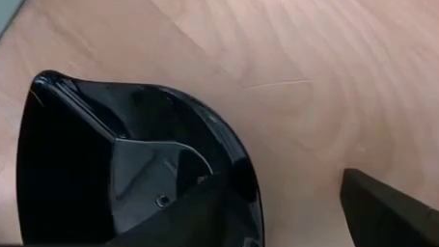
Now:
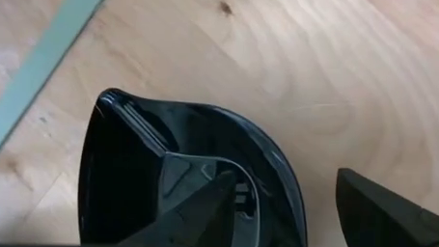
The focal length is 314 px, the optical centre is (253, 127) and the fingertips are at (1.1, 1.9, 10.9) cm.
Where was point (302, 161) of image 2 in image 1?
[258, 141]
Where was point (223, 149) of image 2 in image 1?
[176, 133]
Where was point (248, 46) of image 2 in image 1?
[203, 21]
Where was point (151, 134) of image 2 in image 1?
[98, 120]
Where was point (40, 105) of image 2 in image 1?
out of view
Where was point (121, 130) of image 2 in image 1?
[64, 116]
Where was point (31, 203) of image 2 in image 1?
out of view
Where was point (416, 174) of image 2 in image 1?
[377, 152]
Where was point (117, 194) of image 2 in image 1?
[67, 184]
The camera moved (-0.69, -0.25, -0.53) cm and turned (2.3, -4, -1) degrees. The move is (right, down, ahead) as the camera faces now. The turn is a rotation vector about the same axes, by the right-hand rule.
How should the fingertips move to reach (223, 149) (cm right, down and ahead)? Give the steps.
Match in image 1: (176, 133)
Lens distortion: small
Corrected for the turn = (176, 133) rotated by (-2.3, 4, 1) degrees = (199, 144)
Parallax in x = 199 - 223 = -24 px
Pixels from centre = 199 - 253 = -54 px
Depth = (focal length * move right - pixels from centre * move ahead) / parallax = (314 * (-0.69) - (-54) * (-0.53)) / (-24) = (-216.66 - 28.62) / (-24) = -245.28 / (-24) = 10.2 cm
Right of the camera = (x - centre x) * depth / focal length = (223 - 253) * 10.2 / 314 = -1.0 cm
Down from the camera = (y - centre y) * depth / focal length = (149 - 127) * 10.2 / 314 = 0.7 cm
Offset = (right, down, depth) - fingertips = (-1.0, 0.7, 10.2) - (1.1, 1.9, 10.9) = (-2.1, -1.2, -0.7) cm
Between the fingers? maybe
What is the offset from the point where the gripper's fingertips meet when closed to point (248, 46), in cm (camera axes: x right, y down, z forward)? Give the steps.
Match in image 1: (203, 21)
Lens distortion: small
Corrected for the turn = (203, 21) rotated by (-2.3, 4, 1) degrees = (227, 35)
Parallax in x = 227 - 248 = -21 px
Pixels from centre = 227 - 253 = -26 px
Depth = (focal length * move right - pixels from centre * move ahead) / parallax = (314 * (-0.69) - (-26) * (-0.53)) / (-21) = (-216.66 - 13.78) / (-21) = -230.44 / (-21) = 11.0 cm
Right of the camera = (x - centre x) * depth / focal length = (248 - 253) * 11.0 / 314 = -0.2 cm
Down from the camera = (y - centre y) * depth / focal length = (46 - 127) * 11.0 / 314 = -2.8 cm
Offset = (right, down, depth) - fingertips = (-0.2, -2.8, 11.0) - (1.1, 1.9, 10.9) = (-1.3, -4.7, 0.1) cm
Between the fingers? no
